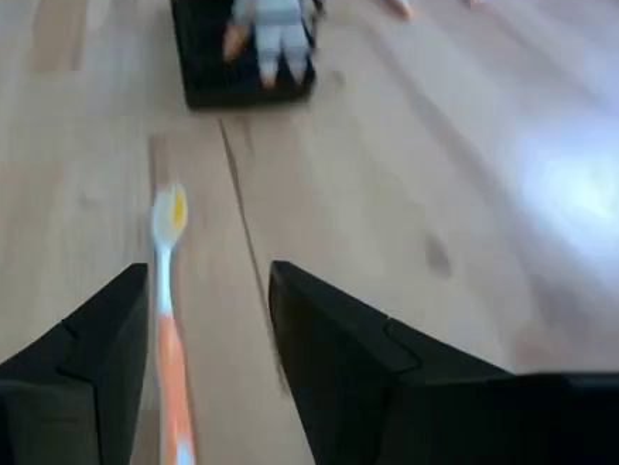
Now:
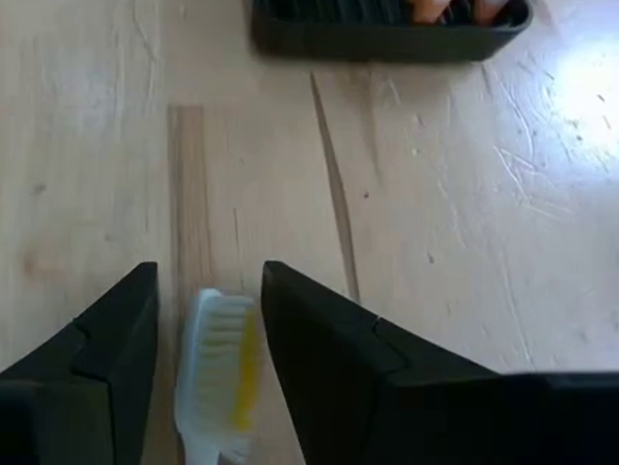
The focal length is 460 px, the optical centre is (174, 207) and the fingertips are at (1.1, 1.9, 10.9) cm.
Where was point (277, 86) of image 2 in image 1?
[201, 125]
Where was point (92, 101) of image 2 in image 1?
[110, 137]
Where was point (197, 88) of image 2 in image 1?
[161, 126]
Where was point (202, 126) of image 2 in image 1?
[165, 144]
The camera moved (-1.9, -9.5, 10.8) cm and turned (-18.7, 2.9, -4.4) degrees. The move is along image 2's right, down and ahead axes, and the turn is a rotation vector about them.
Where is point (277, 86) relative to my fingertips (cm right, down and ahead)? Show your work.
Same point in image 1: (201, 125)
Lens distortion: small
Corrected for the turn = (201, 125) rotated by (18.7, -2.9, 4.4) degrees = (193, -44)
Parallax in y = -44 - 86 = -130 px
Pixels from centre = -44 - 207 = -251 px
Depth = (focal length * move down - pixels from centre * move ahead) / parallax = (460 * (-9.5) - (-251) * 10.8) / (-130) = (-4370 - (-2710.8)) / (-130) = -1659.2 / (-130) = 12.8 cm
Right of the camera = (x - centre x) * depth / focal length = (277 - 174) * 12.8 / 460 = 2.9 cm
Down from the camera = (y - centre y) * depth / focal length = (86 - 207) * 12.8 / 460 = -3.4 cm
Offset = (right, down, depth) - fingertips = (2.9, -3.4, 12.8) - (1.1, 1.9, 10.9) = (1.8, -5.3, 1.9) cm
Between the fingers? no
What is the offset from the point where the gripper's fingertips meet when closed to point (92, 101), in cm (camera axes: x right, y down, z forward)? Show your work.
Same point in image 1: (110, 137)
Lens distortion: small
Corrected for the turn = (110, 137) rotated by (18.7, -2.9, 4.4) degrees = (90, -39)
Parallax in y = -39 - 101 = -140 px
Pixels from centre = -39 - 207 = -246 px
Depth = (focal length * move down - pixels from centre * move ahead) / parallax = (460 * (-9.5) - (-246) * 10.8) / (-140) = (-4370 - (-2656.8)) / (-140) = -1713.2 / (-140) = 12.2 cm
Right of the camera = (x - centre x) * depth / focal length = (92 - 174) * 12.2 / 460 = -2.2 cm
Down from the camera = (y - centre y) * depth / focal length = (101 - 207) * 12.2 / 460 = -2.8 cm
Offset = (right, down, depth) - fingertips = (-2.2, -2.8, 12.2) - (1.1, 1.9, 10.9) = (-3.3, -4.7, 1.3) cm
Between the fingers? no
